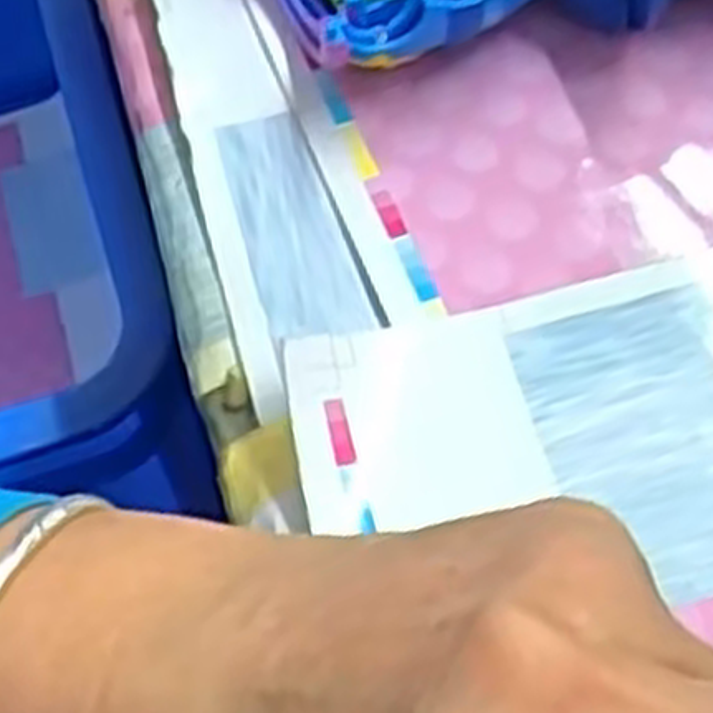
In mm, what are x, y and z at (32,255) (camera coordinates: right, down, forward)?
(-213, -66, 858)

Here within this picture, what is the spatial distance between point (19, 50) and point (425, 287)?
663 millimetres

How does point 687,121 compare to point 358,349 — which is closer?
point 358,349

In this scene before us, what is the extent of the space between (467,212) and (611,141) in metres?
0.042

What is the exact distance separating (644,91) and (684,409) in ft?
0.297

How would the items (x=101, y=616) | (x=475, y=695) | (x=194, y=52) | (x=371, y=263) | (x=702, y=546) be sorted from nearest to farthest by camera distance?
(x=475, y=695) → (x=101, y=616) → (x=702, y=546) → (x=371, y=263) → (x=194, y=52)

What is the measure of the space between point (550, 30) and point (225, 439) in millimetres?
138

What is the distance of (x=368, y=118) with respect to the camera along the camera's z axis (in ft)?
1.108

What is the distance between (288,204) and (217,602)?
0.130 m

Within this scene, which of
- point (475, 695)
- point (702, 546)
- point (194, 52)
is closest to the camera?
point (475, 695)

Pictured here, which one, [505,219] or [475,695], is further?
[505,219]

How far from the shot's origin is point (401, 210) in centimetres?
32.3

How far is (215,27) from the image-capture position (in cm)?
35.4

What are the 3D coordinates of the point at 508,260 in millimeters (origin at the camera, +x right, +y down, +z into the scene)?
(36, -23, 314)

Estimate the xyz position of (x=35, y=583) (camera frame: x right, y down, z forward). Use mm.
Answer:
(-57, 40, 237)

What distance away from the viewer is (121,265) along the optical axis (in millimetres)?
443

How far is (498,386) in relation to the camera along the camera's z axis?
298 mm

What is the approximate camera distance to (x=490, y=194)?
1.065 feet

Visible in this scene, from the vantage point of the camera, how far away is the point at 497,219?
0.321 meters

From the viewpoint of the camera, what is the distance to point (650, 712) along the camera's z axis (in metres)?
0.174

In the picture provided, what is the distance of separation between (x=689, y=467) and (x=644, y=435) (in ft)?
0.038

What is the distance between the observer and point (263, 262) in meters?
0.316

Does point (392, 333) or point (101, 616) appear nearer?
point (101, 616)
